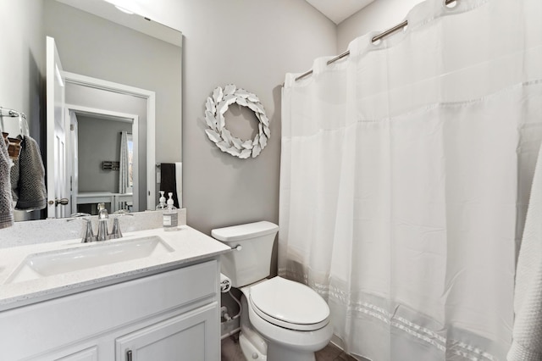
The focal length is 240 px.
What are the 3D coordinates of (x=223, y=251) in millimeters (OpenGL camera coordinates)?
(-207, -311, -1040)

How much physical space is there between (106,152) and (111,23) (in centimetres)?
68

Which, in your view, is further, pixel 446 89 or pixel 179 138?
pixel 179 138

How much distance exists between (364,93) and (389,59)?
0.64ft

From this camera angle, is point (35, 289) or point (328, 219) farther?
point (328, 219)

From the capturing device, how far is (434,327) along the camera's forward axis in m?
1.09

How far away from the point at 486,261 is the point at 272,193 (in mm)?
1299

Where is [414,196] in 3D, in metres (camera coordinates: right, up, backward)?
(0.69, -0.08, -1.14)

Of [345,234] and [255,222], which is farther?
[255,222]

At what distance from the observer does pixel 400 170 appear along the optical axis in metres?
1.19

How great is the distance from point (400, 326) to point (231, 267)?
0.96m

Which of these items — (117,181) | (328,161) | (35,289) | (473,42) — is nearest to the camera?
(35,289)

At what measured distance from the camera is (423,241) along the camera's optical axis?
111cm

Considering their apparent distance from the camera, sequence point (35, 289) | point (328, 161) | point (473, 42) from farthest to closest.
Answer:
point (328, 161) → point (473, 42) → point (35, 289)

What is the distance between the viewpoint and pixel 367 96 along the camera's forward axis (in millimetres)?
1315

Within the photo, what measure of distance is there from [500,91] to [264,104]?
1340 millimetres

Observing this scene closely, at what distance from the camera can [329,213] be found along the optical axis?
5.03ft

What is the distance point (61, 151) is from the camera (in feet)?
3.70

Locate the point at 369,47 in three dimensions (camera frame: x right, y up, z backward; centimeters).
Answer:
(54, 73, -129)

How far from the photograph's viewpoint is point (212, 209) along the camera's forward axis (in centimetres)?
158

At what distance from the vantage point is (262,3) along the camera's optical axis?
1798 millimetres

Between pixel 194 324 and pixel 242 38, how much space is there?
177 centimetres

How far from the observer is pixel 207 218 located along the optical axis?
61.5 inches
